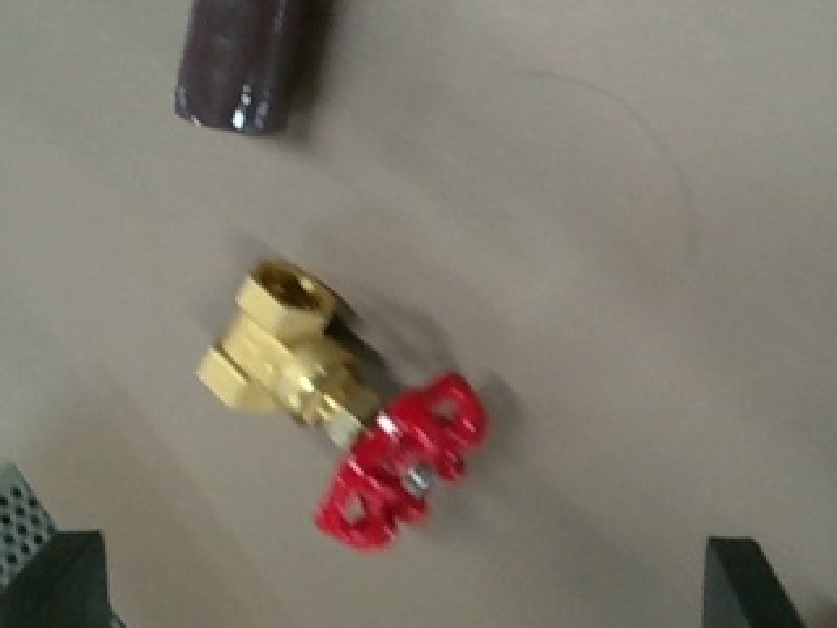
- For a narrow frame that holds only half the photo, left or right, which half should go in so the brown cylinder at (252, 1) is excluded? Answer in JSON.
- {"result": "right"}
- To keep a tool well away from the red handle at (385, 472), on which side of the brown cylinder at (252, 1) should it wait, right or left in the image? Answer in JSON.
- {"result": "left"}
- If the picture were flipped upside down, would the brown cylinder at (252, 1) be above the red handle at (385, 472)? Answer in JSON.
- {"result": "no"}
